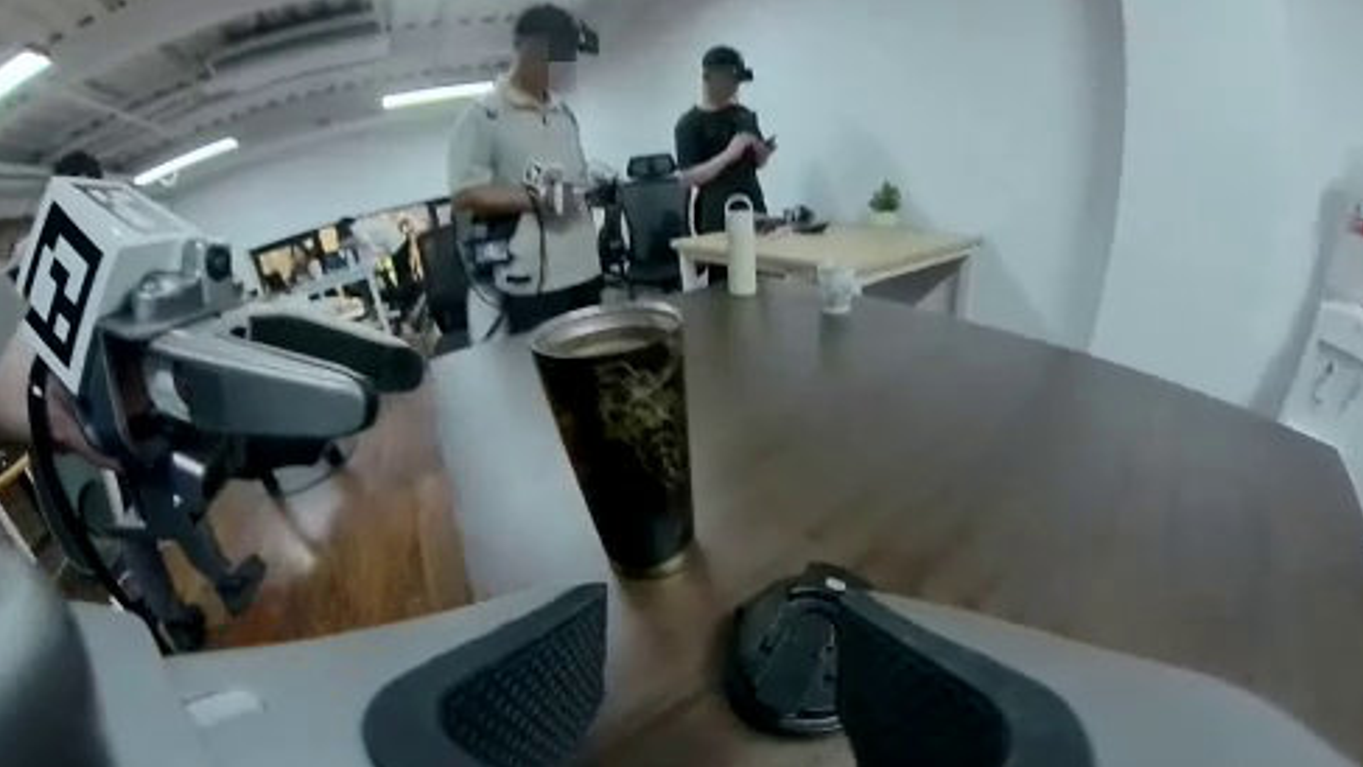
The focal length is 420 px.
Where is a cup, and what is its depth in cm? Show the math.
Position in the image: (617, 438)
Opposite edges: (567, 452), (685, 429)
Size in pixels = √((685 − 567)² + (452 − 429)²) = 120 px
Actual size ≈ 6.8 cm
Distance = focal length × actual size / size in pixels = 420 × 6.8 / 120 = 23.8 cm
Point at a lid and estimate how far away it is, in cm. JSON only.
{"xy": [790, 662], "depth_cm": 17.3}
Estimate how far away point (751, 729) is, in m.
0.171
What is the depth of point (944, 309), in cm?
181.6
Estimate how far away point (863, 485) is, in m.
0.328
